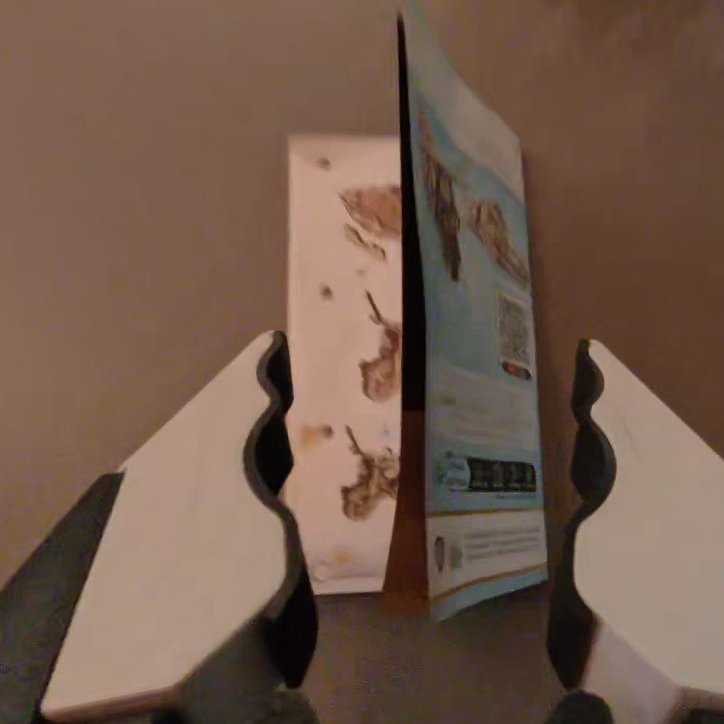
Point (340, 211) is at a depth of 23 cm.
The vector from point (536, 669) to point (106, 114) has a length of 25 cm.
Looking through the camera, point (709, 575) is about 7 cm away.
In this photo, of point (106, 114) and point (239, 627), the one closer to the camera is point (239, 627).
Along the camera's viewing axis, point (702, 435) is 20 cm out.
